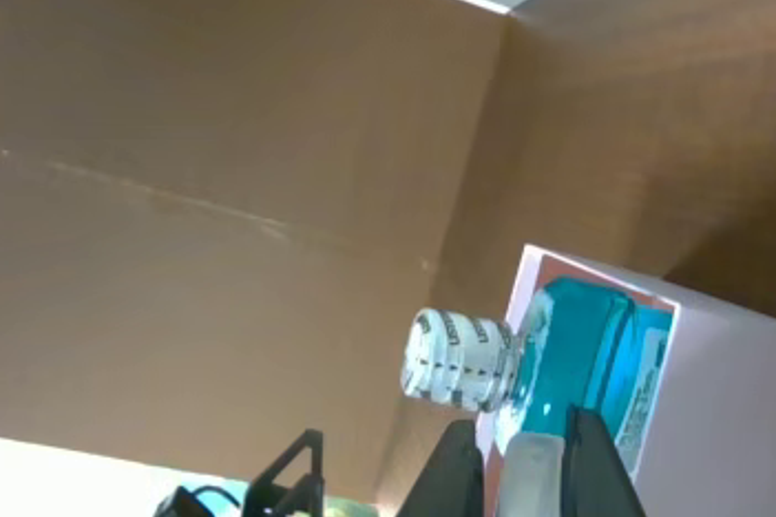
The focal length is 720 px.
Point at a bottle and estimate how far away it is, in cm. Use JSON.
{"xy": [584, 352], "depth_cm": 25.7}
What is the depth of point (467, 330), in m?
0.248
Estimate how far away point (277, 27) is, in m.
1.076
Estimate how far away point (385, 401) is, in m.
1.139
